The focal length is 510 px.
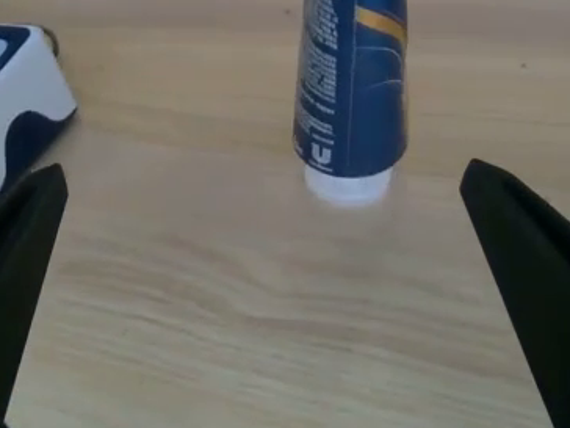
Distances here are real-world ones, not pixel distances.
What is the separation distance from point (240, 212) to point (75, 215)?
94 mm

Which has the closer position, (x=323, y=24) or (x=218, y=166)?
(x=323, y=24)

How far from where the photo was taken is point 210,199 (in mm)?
282

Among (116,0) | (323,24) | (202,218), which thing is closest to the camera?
(323,24)

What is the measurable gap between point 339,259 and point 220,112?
0.477 feet

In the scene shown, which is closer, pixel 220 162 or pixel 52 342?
pixel 52 342

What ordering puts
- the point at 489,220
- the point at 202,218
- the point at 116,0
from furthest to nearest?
the point at 116,0 → the point at 202,218 → the point at 489,220

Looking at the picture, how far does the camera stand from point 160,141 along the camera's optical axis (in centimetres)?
32.0

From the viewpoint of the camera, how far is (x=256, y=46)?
15.61 inches

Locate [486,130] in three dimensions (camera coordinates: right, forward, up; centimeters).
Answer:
(11.7, 31.0, 4.9)

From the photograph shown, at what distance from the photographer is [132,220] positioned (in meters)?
0.27

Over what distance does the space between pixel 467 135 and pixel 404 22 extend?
127mm

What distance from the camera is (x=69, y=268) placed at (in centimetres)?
25.0

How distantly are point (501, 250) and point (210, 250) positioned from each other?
0.17 m

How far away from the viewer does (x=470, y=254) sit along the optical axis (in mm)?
250

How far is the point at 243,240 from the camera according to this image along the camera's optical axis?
260 mm

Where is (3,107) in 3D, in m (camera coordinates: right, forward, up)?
(-0.163, 0.276, 0.062)

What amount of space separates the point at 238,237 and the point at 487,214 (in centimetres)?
16.3

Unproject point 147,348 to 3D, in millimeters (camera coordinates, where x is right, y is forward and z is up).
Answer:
(-60, 219, -59)

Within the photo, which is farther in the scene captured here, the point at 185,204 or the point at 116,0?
the point at 116,0

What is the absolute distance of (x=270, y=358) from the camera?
215mm

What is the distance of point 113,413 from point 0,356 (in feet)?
0.44

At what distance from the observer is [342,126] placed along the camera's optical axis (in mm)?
224
